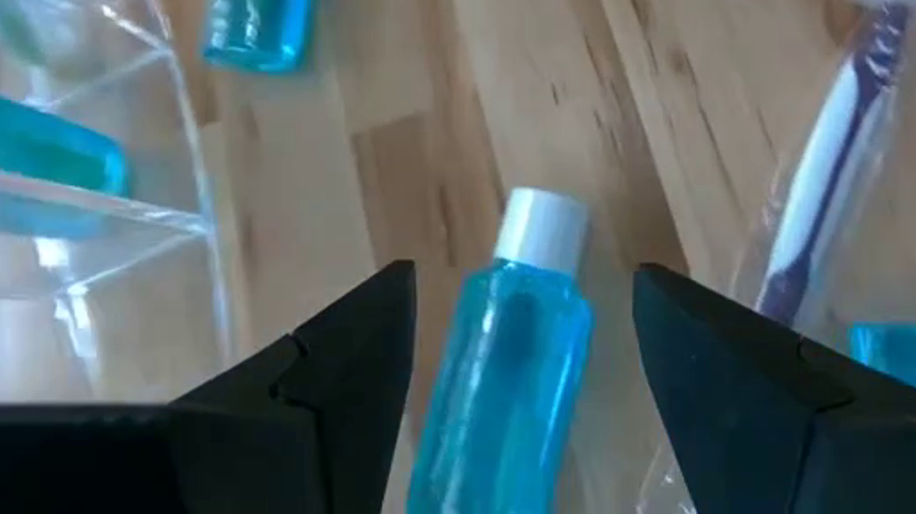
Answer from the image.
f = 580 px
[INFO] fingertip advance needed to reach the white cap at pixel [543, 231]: 4.4 cm
